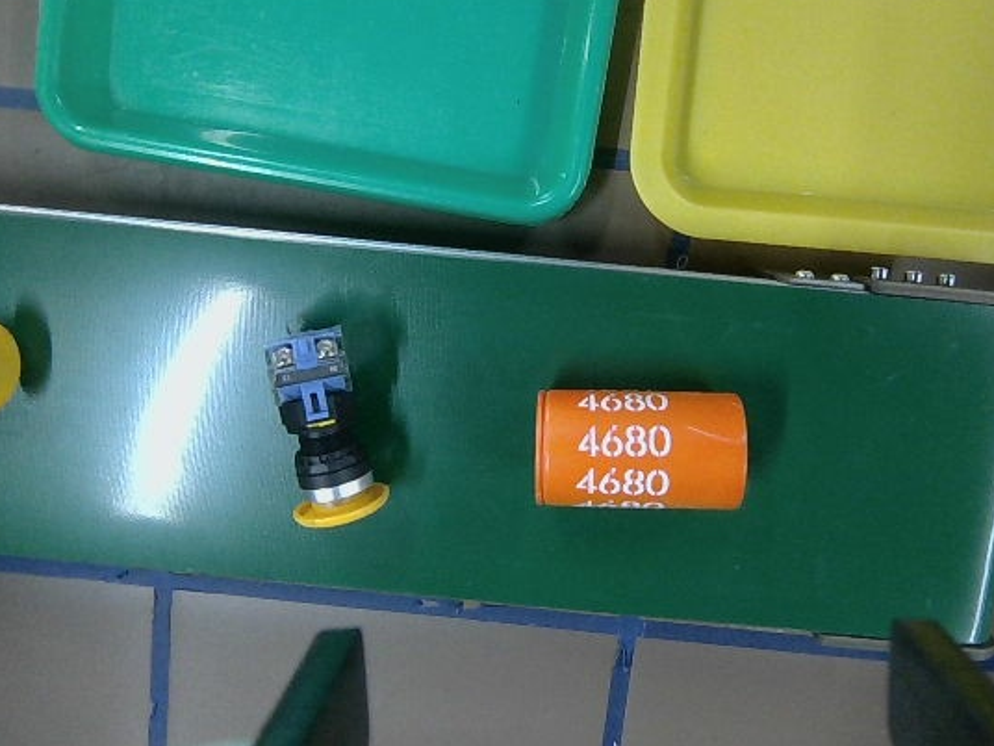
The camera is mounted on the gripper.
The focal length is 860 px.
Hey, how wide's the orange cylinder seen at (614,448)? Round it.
roughly 0.04 m
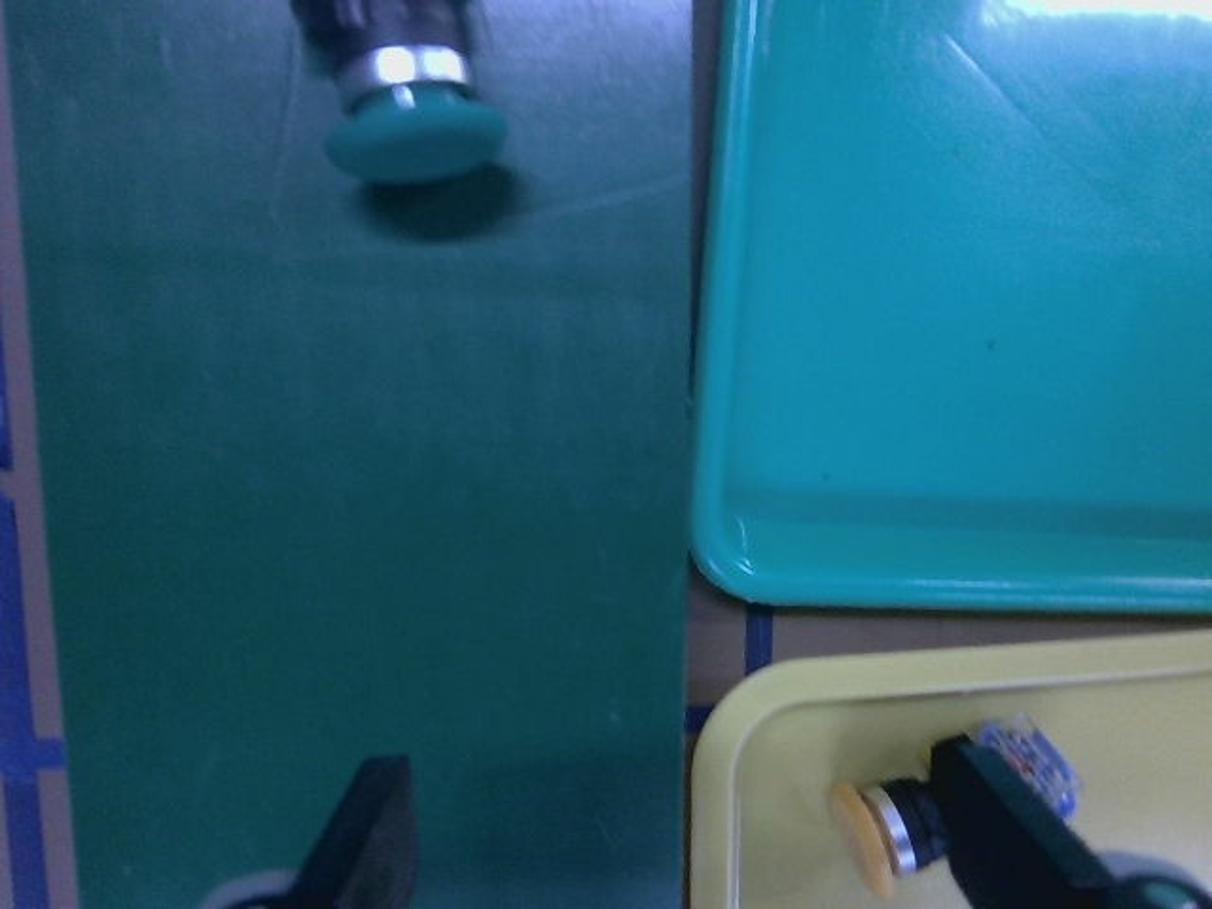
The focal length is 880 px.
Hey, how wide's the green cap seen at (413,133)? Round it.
roughly 0.02 m
